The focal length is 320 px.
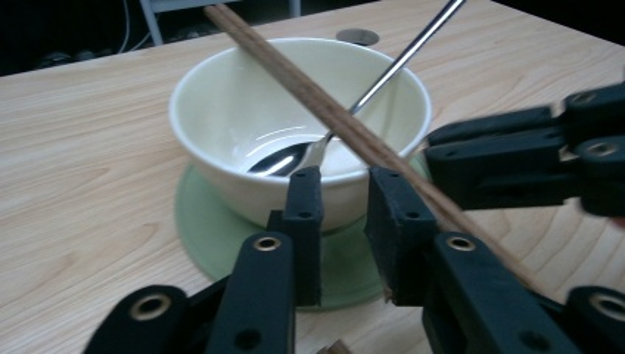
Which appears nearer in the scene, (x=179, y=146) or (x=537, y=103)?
(x=179, y=146)

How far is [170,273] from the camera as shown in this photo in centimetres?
16.2

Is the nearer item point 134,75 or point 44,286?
point 44,286

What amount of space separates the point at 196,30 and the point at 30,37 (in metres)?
0.808

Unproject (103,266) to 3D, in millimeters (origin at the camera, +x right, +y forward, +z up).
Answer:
(-108, 164, -46)

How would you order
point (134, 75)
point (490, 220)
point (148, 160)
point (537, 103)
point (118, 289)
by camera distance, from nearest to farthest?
point (118, 289) < point (490, 220) < point (148, 160) < point (537, 103) < point (134, 75)

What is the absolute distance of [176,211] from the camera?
18.5 centimetres

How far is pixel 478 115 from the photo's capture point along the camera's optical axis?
26.3cm

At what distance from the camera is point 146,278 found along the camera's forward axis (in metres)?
0.160

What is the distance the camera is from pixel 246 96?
19.8cm

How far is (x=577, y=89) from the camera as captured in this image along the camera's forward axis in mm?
295

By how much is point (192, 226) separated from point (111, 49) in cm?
193.5

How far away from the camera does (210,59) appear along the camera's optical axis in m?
0.174

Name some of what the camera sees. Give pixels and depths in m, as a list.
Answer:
- metal spoon [411, 50]: 0.170 m
- pale green saucer [205, 236]: 0.173 m

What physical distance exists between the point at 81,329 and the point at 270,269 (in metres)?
0.143

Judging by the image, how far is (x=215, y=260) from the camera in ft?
0.536

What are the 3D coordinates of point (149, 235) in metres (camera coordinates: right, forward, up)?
(-0.091, 0.178, -0.032)
